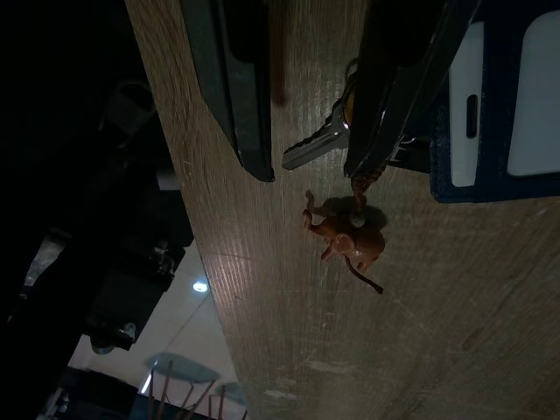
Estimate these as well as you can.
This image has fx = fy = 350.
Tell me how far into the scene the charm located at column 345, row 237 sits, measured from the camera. 15.3 cm
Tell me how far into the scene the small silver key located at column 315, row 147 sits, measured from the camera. 13.6 cm
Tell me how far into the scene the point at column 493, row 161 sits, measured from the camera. 11.6 cm
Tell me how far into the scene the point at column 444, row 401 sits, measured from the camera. 29.6 cm
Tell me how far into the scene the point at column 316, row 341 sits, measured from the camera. 25.6 cm
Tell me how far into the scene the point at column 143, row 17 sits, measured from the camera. 11.2 cm
